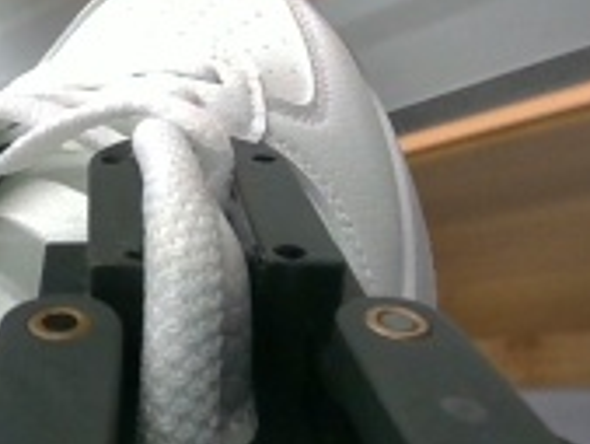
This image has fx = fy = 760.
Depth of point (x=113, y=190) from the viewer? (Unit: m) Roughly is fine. 0.10 m.
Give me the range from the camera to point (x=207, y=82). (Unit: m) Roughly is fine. 0.17 m.
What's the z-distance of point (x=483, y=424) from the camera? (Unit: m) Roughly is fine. 0.07 m.
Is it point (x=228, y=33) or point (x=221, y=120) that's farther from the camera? Point (x=228, y=33).
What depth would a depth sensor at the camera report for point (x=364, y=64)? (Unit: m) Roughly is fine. 2.15 m.
